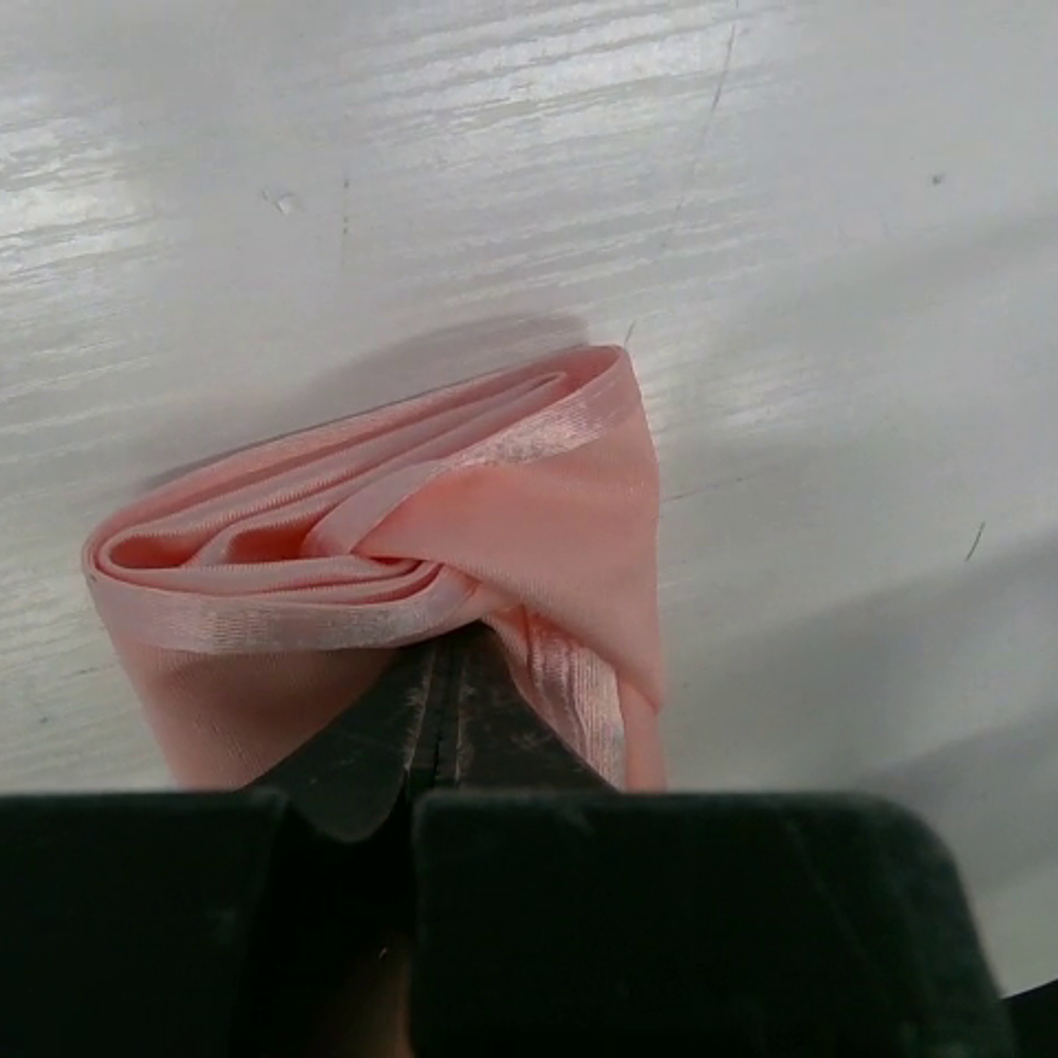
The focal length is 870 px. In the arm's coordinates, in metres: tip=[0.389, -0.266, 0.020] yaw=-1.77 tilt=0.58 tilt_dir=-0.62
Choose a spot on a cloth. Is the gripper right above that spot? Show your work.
Cloth: at (265, 583)
Spot straight below the gripper: (446, 619)
Gap right in the picture ≈ -0.030 m
Gap up in the picture ≈ 0.019 m
Picture right, in the arm's axes = (cos(yaw), sin(yaw)) = (cos(-1.77), sin(-1.77)) = (-0.198, -0.980)
Picture up, in the arm's axes = (-sin(yaw), cos(yaw)) = (0.980, -0.198)
Move = gap right × picture right + gap up × picture up = -0.030 × (-0.198, -0.980) + 0.019 × (0.980, -0.198) = (0.025, 0.026) m
Target = tip + move = (0.389, -0.266) + (0.025, 0.026) = (0.414, -0.240) m
Length of the move = √(0.025² + 0.026²) = 0.036 m
Lined up (within 0.02 m)? 0.036 ≥ 0.02, so no
